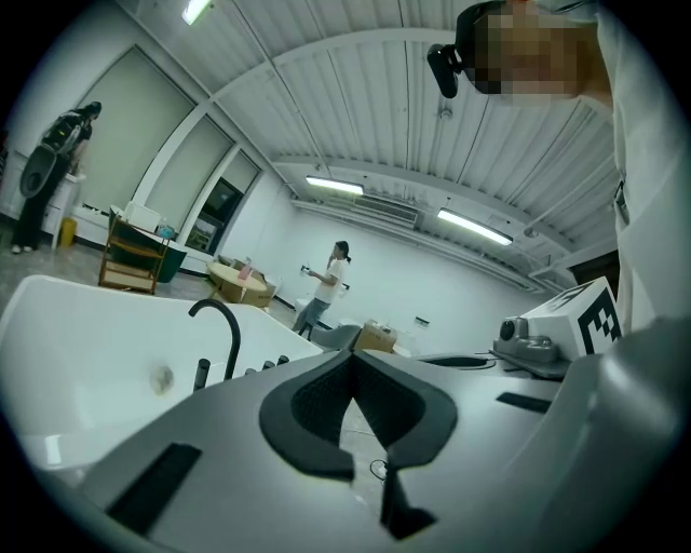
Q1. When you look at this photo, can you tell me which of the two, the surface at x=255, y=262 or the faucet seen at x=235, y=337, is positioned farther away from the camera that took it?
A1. the surface at x=255, y=262

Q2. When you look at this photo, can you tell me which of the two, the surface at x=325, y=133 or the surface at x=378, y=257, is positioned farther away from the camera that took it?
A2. the surface at x=378, y=257

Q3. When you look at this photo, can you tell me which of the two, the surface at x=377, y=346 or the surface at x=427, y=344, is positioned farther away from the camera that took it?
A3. the surface at x=427, y=344

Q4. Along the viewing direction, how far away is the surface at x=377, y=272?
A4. ~3.47 metres

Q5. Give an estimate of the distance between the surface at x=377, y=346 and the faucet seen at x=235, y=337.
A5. ~2.37 metres

